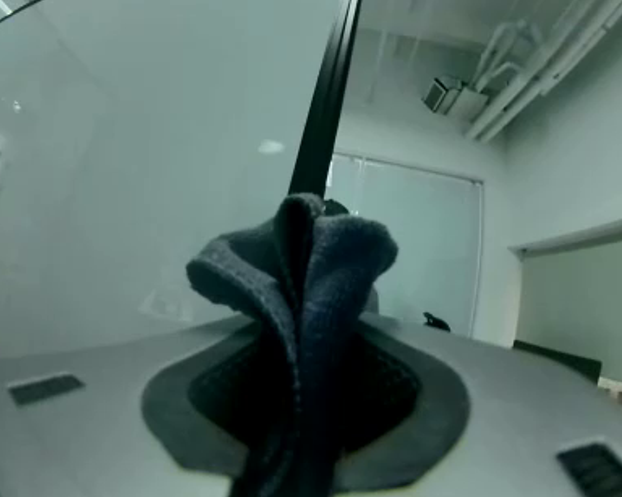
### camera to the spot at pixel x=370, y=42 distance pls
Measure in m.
2.08

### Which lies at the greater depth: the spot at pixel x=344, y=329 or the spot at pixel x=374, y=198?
spot at pixel x=374, y=198

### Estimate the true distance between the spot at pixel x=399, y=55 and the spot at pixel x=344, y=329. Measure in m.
3.06

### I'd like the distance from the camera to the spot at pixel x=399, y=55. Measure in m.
2.07

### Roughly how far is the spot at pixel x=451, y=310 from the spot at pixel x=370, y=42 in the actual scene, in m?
2.87

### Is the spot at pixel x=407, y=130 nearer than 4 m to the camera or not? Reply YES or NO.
YES

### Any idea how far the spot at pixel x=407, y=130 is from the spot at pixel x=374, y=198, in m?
0.77

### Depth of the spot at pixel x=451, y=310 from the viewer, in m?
1.98

